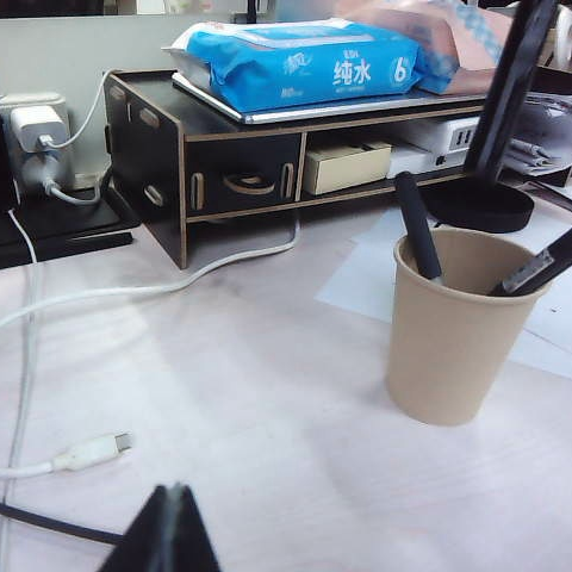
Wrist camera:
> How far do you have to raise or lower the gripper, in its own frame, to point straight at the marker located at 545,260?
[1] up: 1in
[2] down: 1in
2
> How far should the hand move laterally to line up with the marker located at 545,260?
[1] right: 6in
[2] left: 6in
1
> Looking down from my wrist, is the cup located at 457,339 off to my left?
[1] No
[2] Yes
1
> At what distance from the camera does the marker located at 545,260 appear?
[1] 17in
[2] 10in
2
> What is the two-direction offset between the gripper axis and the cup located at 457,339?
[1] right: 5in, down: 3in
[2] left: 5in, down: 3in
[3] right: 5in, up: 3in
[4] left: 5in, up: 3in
1
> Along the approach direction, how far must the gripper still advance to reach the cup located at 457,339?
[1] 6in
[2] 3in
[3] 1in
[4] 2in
1
